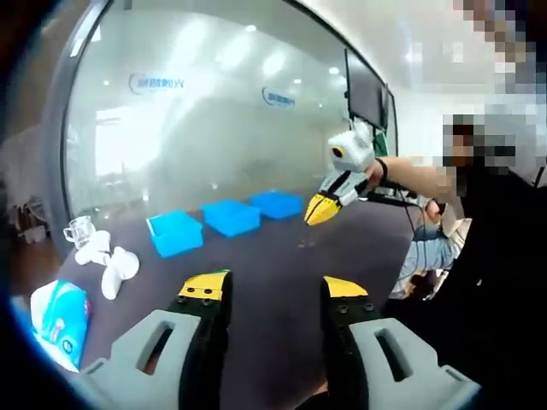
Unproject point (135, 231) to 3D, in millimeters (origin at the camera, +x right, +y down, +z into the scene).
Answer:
(-442, 105, 423)

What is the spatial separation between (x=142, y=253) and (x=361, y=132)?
519 mm

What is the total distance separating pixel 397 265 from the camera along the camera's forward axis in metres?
0.280

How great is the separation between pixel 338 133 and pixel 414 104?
2249 mm

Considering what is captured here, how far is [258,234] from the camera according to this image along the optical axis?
455mm

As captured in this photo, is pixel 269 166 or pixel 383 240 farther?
pixel 269 166

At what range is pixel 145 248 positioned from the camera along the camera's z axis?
0.342 metres

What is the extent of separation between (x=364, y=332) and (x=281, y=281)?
0.238m

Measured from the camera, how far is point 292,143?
101.6 cm

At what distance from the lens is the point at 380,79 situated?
1.913 metres

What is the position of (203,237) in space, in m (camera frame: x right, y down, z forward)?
(-0.194, 0.101, 0.434)

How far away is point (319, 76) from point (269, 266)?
4.285 ft

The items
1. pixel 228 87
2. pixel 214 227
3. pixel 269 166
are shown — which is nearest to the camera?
pixel 214 227

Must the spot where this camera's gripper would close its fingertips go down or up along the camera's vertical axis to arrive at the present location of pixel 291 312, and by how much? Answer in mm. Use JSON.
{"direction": "down", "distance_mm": 100}

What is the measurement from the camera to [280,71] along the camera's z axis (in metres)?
0.854

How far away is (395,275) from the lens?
251mm

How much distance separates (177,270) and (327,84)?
4.763 ft

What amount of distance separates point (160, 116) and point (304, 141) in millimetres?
823

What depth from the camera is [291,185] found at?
42.00 inches

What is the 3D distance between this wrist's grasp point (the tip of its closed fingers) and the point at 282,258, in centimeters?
22.9

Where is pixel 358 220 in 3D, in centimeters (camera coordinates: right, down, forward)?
(25.1, 7.2, 53.1)

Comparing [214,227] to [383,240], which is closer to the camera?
[383,240]

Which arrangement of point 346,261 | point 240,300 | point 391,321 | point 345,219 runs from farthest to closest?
point 345,219 → point 346,261 → point 240,300 → point 391,321

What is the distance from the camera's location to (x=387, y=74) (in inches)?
72.36

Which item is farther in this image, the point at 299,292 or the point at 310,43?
the point at 310,43

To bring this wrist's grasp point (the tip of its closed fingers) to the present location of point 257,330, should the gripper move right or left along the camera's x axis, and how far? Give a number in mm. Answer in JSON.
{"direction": "left", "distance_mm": 23}

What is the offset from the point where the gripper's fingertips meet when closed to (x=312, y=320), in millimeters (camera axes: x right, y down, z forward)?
(45, 104, 63)
